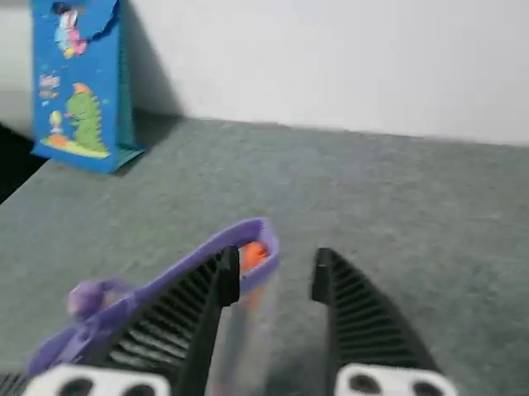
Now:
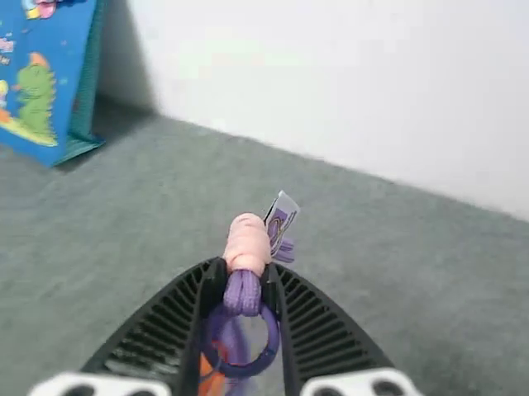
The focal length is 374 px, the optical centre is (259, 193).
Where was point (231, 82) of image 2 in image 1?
[246, 75]
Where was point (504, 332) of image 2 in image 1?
out of view
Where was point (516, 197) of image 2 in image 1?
out of view
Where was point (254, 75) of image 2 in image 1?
[265, 65]
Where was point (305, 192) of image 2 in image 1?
[326, 157]
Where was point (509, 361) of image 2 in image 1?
out of view
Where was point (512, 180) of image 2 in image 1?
out of view
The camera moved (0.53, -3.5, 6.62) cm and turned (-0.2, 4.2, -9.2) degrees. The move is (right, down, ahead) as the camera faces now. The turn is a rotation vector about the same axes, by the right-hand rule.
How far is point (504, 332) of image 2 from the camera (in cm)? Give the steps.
In image 1: out of view, so can't triangulate
Depth by eye ≈ 30.2 cm
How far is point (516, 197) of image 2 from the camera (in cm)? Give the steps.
In image 1: out of view, so can't triangulate
Depth by eye ≈ 37.1 cm
